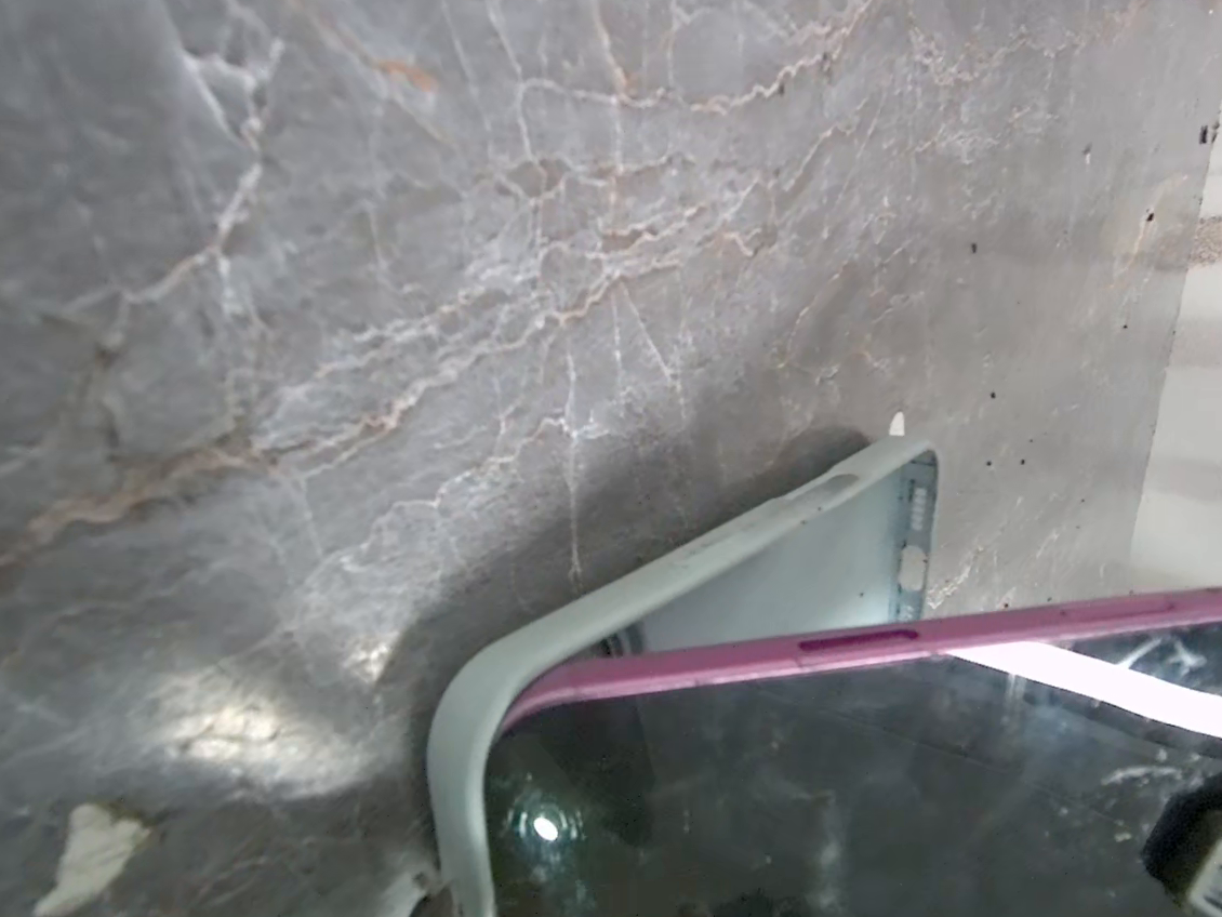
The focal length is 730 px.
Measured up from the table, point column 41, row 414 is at 0 mm.
